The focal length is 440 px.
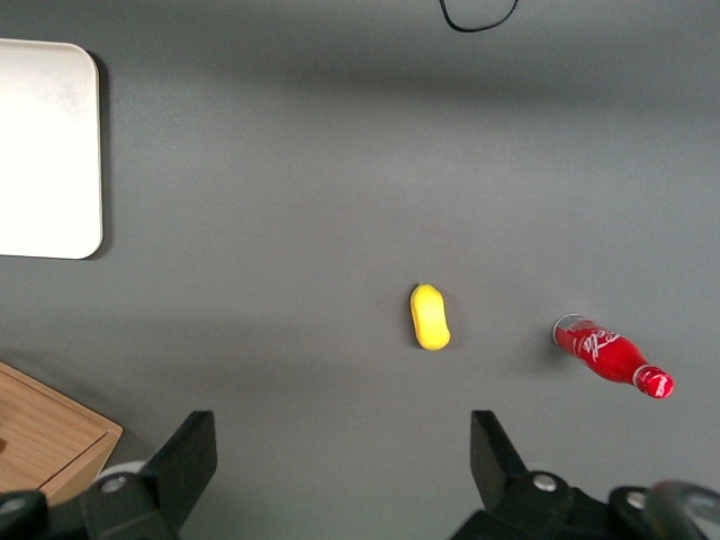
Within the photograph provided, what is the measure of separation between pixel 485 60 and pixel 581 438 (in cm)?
53.5

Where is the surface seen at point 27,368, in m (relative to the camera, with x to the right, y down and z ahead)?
(-0.464, 0.135, 0.589)

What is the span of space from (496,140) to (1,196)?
0.65 m

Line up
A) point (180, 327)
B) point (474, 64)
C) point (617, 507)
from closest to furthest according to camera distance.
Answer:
point (617, 507) → point (474, 64) → point (180, 327)

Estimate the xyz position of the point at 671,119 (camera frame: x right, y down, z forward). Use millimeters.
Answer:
(397, -196, 558)

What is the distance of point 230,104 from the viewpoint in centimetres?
54.7

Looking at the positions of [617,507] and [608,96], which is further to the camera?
[608,96]

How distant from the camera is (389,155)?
1.832ft

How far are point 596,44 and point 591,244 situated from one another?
25.5cm

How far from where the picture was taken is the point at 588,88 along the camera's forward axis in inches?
21.69

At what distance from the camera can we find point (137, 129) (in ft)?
1.80

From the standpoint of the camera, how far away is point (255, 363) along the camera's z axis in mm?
593

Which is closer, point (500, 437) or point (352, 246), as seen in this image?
point (500, 437)

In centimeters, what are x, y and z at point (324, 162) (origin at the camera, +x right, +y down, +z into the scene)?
(-5.2, -13.9, 55.8)

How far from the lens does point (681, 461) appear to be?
0.62 m

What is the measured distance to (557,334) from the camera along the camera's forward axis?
1.916ft

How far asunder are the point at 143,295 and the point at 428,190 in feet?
1.32

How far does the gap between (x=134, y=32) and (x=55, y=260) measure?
31.2 centimetres

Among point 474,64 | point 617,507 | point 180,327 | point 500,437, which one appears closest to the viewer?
point 617,507

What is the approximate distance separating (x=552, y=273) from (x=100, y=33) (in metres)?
0.66

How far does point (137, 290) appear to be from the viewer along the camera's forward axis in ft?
1.89

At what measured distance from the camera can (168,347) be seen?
0.59 m

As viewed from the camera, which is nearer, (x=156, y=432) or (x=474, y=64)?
(x=474, y=64)
